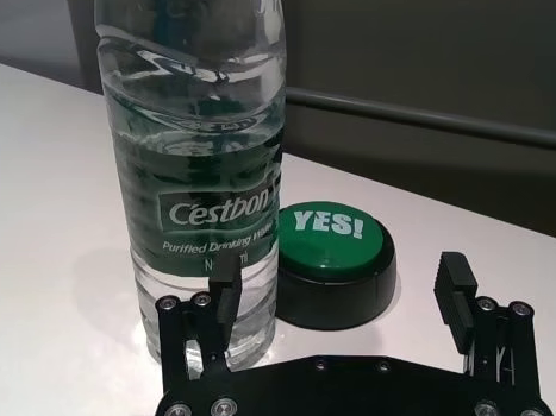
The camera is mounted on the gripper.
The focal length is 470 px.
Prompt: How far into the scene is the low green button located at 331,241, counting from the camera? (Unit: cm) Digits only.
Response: 25.5

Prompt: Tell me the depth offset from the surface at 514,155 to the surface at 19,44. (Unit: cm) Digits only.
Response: -14.8

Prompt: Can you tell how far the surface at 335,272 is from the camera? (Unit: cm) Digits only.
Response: 24.2

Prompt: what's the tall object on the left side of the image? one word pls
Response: Bottle

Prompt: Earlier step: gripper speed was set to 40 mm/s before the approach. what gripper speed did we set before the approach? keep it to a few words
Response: 40 mm/s

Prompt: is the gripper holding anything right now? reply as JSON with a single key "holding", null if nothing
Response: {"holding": null}

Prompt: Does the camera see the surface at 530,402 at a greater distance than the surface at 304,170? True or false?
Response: false

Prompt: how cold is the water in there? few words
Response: Can't tell from a photo

